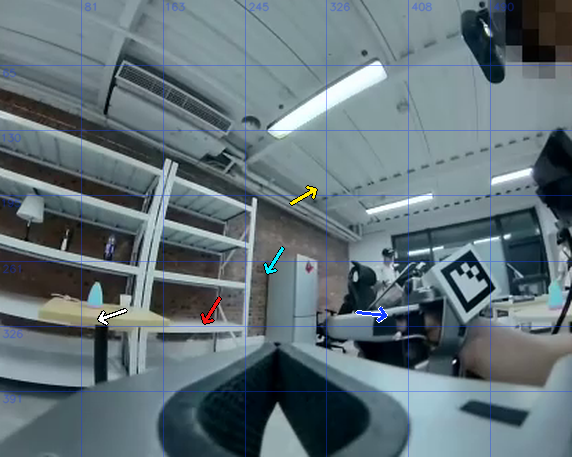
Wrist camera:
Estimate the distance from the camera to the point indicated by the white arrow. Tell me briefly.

It's about 0.63 metres away.

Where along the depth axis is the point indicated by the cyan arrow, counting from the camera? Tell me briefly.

Around 3.10 metres.

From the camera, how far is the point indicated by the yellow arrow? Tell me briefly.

It's 3.76 metres away.

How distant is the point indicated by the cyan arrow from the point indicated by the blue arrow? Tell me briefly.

Somewhere around 2.99 metres.

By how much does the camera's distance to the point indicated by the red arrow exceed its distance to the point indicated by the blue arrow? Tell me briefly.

1.66 metres.

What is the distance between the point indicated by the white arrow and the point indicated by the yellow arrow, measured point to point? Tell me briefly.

I get 3.56 metres.

